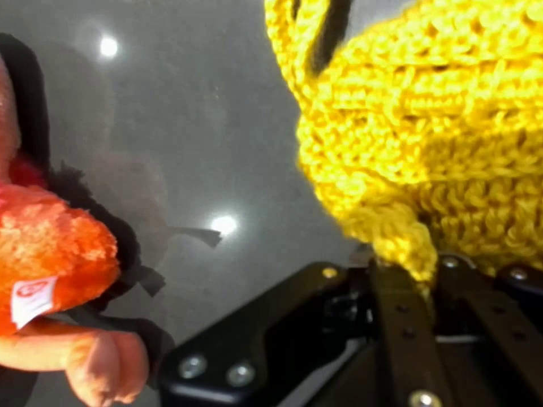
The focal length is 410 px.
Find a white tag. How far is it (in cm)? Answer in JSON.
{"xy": [33, 300], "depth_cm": 18.7}
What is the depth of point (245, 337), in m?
0.093
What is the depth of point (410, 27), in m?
0.134
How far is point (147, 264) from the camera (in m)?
0.228
